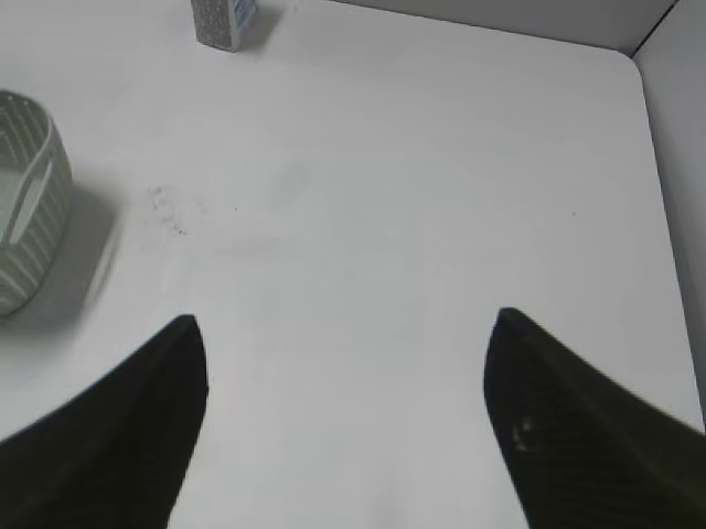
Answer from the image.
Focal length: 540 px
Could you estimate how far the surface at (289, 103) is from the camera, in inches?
about 19.1 in
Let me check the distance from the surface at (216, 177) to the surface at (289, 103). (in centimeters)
about 10.1 cm
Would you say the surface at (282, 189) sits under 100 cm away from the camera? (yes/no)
yes
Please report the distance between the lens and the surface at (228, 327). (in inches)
about 14.9 in
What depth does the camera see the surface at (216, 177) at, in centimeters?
about 43.8 cm
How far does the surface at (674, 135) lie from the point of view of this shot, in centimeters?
about 49.3 cm
